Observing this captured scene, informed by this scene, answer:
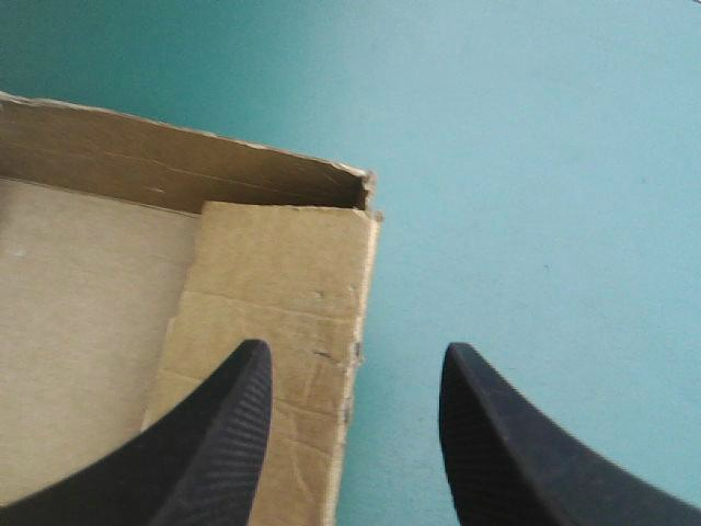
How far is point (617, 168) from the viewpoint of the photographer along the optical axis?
1.117 ft

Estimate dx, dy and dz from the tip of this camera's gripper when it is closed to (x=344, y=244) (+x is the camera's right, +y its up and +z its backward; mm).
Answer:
(-3, 29, -83)

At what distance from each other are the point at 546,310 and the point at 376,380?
109mm

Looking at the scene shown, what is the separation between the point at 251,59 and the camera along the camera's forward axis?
341 mm

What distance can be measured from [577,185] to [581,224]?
2.4 centimetres

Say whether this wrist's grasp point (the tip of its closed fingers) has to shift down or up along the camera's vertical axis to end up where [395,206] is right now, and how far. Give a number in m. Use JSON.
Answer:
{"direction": "up", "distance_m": 0.051}

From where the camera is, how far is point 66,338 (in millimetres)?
302

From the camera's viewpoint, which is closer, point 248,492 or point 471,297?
point 248,492

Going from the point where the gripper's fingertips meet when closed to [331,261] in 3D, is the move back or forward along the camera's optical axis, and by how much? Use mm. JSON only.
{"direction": "forward", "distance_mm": 85}

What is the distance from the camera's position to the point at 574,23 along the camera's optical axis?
0.353 m

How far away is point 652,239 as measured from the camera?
33.5 centimetres

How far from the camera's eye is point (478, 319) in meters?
0.321

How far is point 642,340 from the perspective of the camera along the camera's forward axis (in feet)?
1.063

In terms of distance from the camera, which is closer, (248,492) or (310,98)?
(248,492)

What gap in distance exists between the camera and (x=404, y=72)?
0.343 meters

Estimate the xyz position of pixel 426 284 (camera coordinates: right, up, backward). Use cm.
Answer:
(4.6, -2.8, -32.3)

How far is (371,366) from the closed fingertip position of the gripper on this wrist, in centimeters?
19.6

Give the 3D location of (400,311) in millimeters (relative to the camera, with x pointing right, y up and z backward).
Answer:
(30, -44, -320)

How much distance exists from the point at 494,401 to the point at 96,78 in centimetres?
32.6

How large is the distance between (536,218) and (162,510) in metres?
0.306

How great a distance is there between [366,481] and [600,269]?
0.186m

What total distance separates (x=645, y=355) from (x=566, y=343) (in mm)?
47

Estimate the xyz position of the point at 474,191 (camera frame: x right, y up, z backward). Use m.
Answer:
(0.077, 0.029, -0.333)

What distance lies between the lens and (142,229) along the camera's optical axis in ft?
1.030
